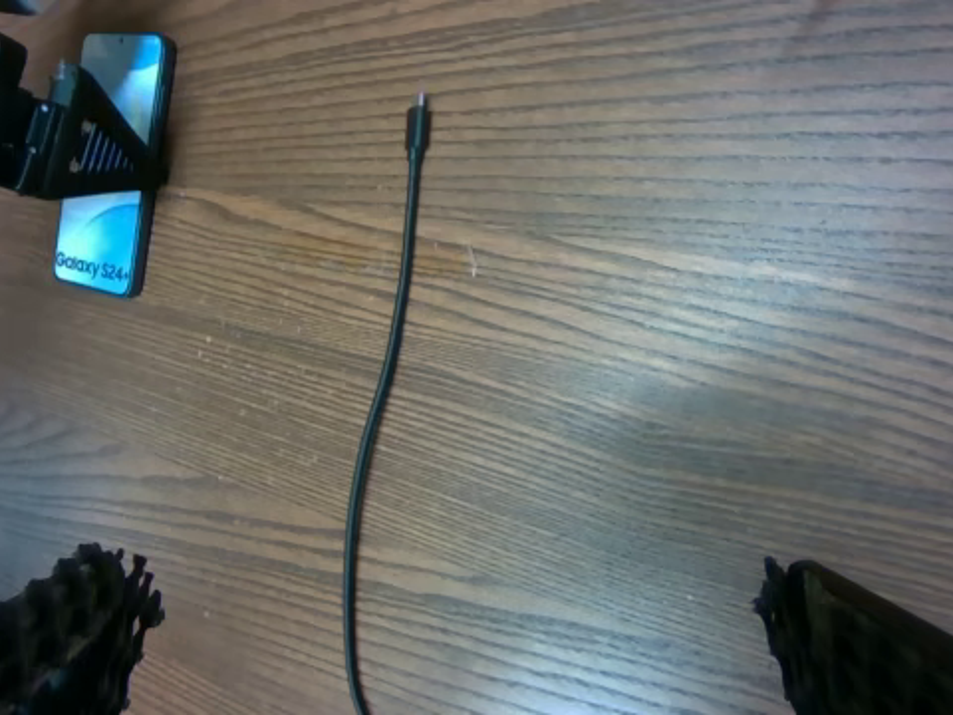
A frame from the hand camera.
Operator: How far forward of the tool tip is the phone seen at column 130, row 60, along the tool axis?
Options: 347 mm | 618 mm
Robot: 347 mm
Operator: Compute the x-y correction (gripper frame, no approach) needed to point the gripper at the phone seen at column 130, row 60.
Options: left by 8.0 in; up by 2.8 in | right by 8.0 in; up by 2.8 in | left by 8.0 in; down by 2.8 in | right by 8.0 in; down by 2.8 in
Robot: left by 8.0 in; up by 2.8 in
